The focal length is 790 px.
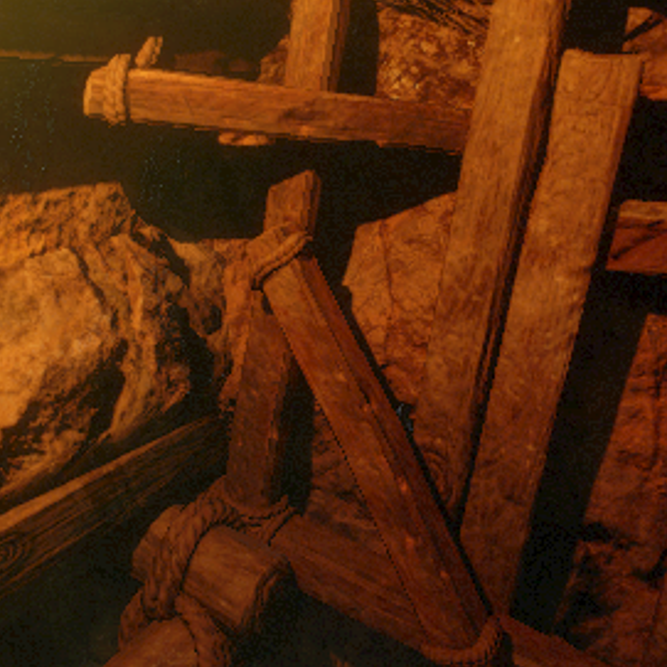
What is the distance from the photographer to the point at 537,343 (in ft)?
9.34

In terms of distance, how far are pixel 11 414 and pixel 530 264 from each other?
1.80 meters

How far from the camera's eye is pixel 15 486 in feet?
8.41

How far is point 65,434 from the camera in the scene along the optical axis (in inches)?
106

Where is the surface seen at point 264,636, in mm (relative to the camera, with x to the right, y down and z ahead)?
(-280, 1170, 3368)

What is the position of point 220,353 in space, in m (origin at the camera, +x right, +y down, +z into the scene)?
(-0.47, 0.06, 3.31)

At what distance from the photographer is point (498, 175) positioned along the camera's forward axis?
2748 millimetres

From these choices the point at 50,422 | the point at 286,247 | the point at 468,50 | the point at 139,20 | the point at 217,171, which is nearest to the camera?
the point at 139,20

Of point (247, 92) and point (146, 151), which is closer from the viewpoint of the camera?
point (247, 92)

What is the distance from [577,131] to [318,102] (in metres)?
0.88

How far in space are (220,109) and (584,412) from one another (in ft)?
6.09

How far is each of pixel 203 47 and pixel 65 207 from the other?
76 cm

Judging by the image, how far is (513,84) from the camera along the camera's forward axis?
2.64 meters

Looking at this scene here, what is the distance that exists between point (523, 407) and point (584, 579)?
2.94 ft

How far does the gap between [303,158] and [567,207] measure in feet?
3.16

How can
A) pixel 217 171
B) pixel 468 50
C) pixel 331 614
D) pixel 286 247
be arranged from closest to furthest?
pixel 286 247
pixel 468 50
pixel 217 171
pixel 331 614

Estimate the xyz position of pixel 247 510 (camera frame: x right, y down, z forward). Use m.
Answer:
(-0.36, 0.70, 3.41)

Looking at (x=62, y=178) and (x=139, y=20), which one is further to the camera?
(x=62, y=178)

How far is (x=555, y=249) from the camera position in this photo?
107 inches

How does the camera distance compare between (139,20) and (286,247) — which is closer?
(139,20)

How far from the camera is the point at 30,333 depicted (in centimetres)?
258

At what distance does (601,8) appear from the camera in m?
2.81

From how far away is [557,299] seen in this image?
277 cm
